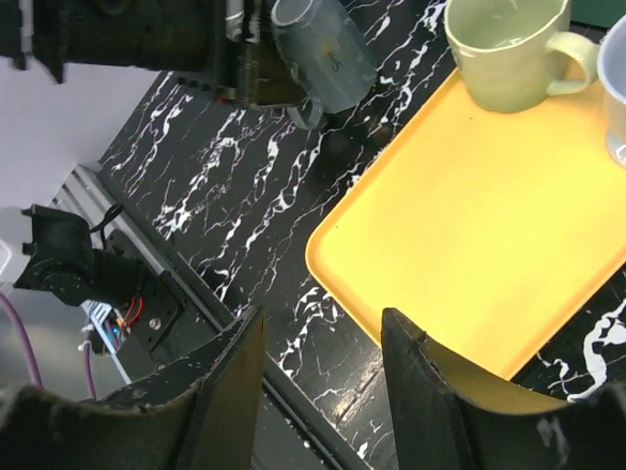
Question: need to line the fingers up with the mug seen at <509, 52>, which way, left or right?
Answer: For the mug seen at <509, 52>, it's right.

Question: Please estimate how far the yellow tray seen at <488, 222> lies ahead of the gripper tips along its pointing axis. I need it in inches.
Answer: Still 6.8 inches.

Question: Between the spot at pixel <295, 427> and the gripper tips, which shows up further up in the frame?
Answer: The gripper tips are further up in the frame.

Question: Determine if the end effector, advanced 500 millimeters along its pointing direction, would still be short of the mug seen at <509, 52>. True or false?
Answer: false

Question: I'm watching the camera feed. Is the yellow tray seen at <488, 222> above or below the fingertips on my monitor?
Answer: In the frame, the yellow tray seen at <488, 222> is above the fingertips.

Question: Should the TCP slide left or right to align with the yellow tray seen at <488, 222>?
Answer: Right.

